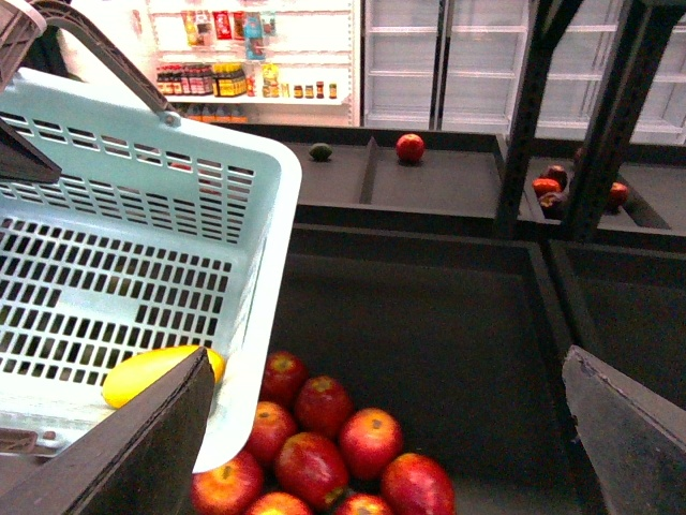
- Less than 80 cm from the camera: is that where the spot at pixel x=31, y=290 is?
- Yes.
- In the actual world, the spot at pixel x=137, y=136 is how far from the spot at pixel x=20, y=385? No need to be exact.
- 29 cm.
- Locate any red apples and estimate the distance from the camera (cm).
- x=322, y=406, 53 cm
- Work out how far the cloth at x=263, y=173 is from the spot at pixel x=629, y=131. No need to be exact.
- Cloth not found.
